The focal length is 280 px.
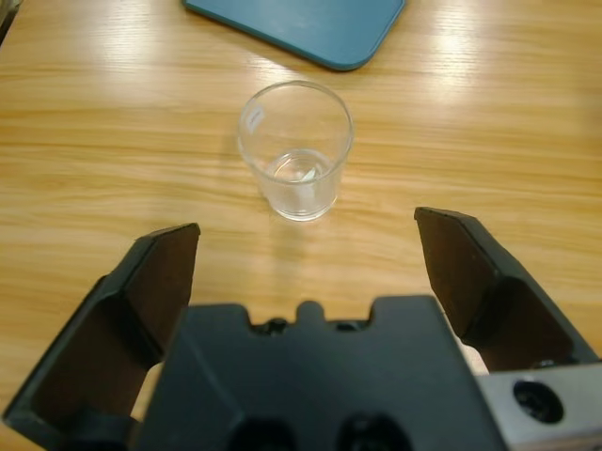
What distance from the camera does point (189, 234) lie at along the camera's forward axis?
0.370ft

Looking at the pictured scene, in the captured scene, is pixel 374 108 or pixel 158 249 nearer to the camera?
pixel 158 249

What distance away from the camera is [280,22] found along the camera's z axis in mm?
292

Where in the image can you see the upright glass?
(296, 151)

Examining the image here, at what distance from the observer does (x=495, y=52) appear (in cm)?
27.7

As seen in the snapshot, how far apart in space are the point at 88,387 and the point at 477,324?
4.14 inches

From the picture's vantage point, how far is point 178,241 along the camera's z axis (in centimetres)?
10.4

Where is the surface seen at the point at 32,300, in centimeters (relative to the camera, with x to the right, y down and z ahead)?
(-24.7, 5.1, 24.5)

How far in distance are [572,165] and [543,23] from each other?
6.61 inches

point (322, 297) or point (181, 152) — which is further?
point (181, 152)

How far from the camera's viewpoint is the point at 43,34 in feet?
1.026

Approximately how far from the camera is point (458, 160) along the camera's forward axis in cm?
25.2

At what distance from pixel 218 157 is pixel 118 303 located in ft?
0.714

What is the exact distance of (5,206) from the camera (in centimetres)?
26.7

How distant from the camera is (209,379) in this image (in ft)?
0.153

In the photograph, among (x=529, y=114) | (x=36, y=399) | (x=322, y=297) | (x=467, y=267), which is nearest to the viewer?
(x=36, y=399)

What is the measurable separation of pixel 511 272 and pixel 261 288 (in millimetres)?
189

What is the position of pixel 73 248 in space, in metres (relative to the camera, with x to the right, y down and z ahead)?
(-0.214, 0.005, 0.254)
